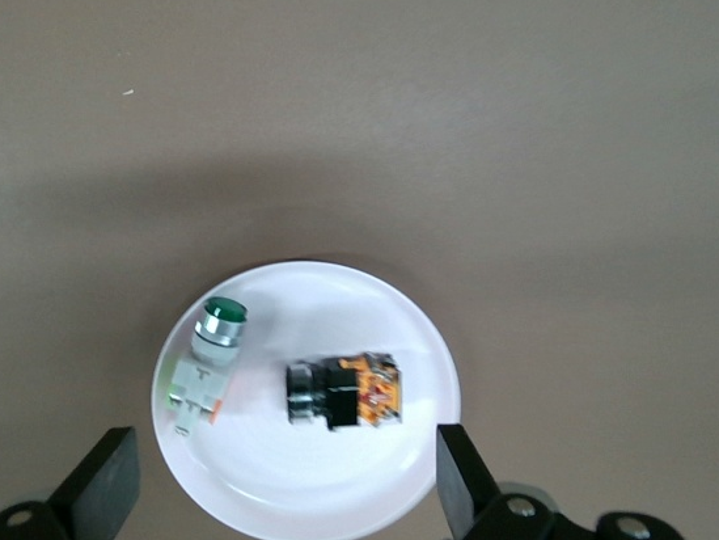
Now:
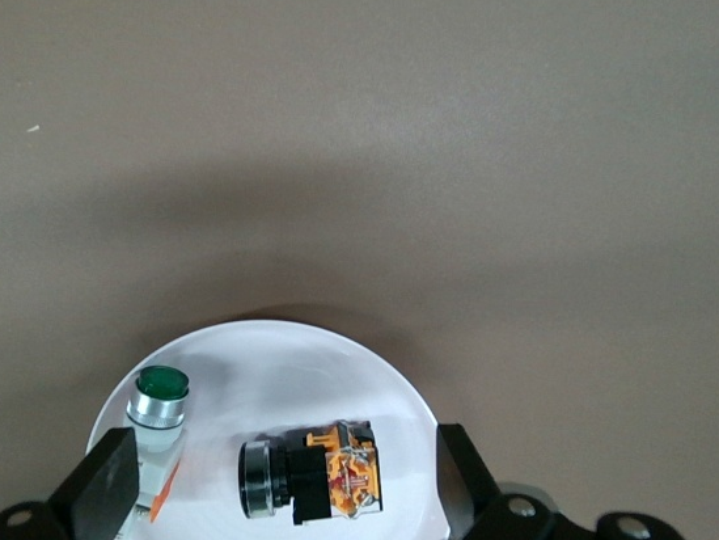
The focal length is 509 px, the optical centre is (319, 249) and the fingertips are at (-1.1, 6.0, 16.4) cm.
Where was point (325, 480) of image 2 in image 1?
[355, 396]
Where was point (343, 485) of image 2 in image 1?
[370, 400]
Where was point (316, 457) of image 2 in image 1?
[349, 376]
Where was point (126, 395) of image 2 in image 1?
[193, 321]
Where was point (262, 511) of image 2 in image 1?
[303, 419]
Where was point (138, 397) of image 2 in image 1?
[207, 318]
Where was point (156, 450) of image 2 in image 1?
[219, 363]
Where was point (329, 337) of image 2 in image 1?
[365, 280]
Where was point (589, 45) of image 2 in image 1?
[595, 56]
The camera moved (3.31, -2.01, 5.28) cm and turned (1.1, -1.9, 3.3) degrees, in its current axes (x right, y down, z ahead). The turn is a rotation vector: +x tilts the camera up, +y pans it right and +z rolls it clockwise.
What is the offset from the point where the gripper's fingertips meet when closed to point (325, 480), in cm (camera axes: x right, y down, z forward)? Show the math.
Same point in image 1: (355, 396)
Lens distortion: small
Corrected for the turn = (355, 396) rotated by (-1.1, 1.9, -3.3) degrees = (381, 404)
Parallax in y = 404 − 480 = -76 px
Pixels from centre = 404 − 249 = 155 px
Depth = (focal length × move down − pixels from centre × move ahead) ÷ parallax = (509 × (-2.01) − 155 × 5.28) ÷ (-76) = (-1023.09 − 818.4) ÷ (-76) = -1841.49 ÷ (-76) = 24.2 cm
Right of the camera = (x − centre x) × depth ÷ focal length = (325 − 319) × 24.2 ÷ 509 = 0.3 cm
Down from the camera = (y − centre y) × depth ÷ focal length = (480 − 249) × 24.2 ÷ 509 = 11.0 cm
Offset = (right, down, depth) − fingertips = (0.3, 11.0, 24.2) − (-1.1, 6.0, 16.4) = (1.4, 5.0, 7.8) cm
Is that point where the fingertips would close? no
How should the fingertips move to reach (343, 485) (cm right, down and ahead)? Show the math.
Same point in image 1: (370, 400)
Lens distortion: small
Corrected for the turn = (370, 400) rotated by (-1.1, 1.9, -3.3) degrees = (396, 408)
Parallax in y = 408 − 485 = -77 px
Pixels from centre = 408 − 249 = 159 px
Depth = (focal length × move down − pixels from centre × move ahead) ÷ parallax = (509 × (-2.01) − 159 × 5.28) ÷ (-77) = (-1023.09 − 839.52) ÷ (-77) = -1862.61 ÷ (-77) = 24.2 cm
Right of the camera = (x − centre x) × depth ÷ focal length = (343 − 319) × 24.2 ÷ 509 = 1.1 cm
Down from the camera = (y − centre y) × depth ÷ focal length = (485 − 249) × 24.2 ÷ 509 = 11.2 cm
Offset = (right, down, depth) − fingertips = (1.1, 11.2, 24.2) − (-1.1, 6.0, 16.4) = (2.2, 5.2, 7.8) cm
Is that point where the fingertips would close? no
